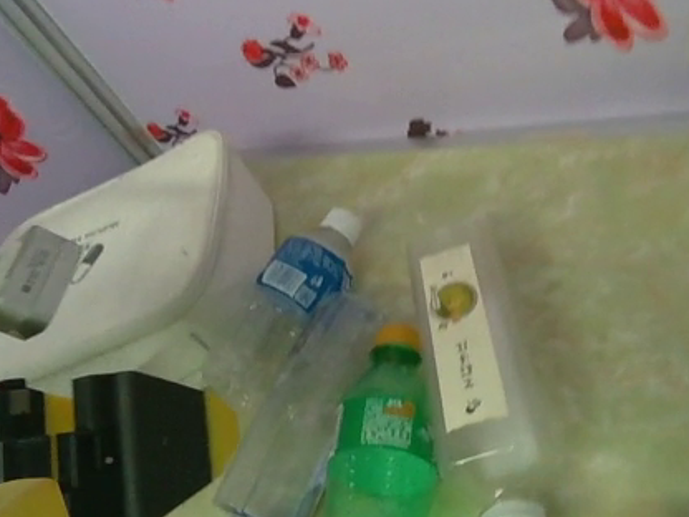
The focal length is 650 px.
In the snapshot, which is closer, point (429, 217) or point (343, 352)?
point (343, 352)

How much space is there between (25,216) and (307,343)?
49.4cm

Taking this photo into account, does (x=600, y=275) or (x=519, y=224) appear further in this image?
(x=519, y=224)

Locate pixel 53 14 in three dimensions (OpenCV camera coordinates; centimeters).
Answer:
(-32.4, -27.3, 72.7)

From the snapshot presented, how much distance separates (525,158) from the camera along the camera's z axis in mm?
514

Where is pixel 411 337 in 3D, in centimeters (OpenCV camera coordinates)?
(4.2, 4.9, 40.1)

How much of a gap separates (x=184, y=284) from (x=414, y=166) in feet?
0.769

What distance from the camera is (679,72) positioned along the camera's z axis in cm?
46.0

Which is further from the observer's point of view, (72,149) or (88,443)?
(72,149)

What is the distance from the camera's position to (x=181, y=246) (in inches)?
18.93

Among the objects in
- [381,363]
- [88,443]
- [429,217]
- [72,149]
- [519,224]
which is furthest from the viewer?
[72,149]

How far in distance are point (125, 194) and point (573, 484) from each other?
0.442m

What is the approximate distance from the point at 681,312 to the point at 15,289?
345 millimetres

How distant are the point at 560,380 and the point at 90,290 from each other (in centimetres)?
35.1

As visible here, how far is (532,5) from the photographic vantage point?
47.3cm

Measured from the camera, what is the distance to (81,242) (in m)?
0.564

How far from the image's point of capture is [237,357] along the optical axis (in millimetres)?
467

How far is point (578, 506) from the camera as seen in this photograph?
1.067 ft

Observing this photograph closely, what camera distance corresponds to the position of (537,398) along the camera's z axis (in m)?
0.330

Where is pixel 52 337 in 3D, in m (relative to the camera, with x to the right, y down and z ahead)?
(-0.216, 0.058, 0.487)

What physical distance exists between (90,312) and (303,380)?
0.187 meters

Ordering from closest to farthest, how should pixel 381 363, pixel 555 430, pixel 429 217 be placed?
pixel 555 430, pixel 381 363, pixel 429 217

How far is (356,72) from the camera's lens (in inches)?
23.63
